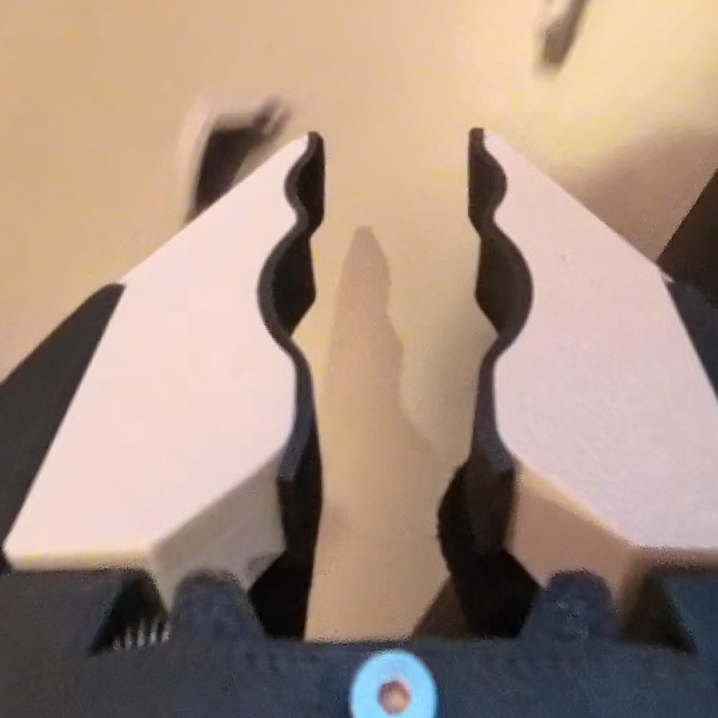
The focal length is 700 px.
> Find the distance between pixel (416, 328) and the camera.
20.1 centimetres
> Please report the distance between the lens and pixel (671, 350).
8.3 centimetres
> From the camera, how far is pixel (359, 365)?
20.7 centimetres
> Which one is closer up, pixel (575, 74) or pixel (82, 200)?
pixel (575, 74)
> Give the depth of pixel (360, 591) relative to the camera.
21.6 centimetres
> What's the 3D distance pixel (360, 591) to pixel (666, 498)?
15.7 centimetres
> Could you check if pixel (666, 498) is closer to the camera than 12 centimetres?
yes
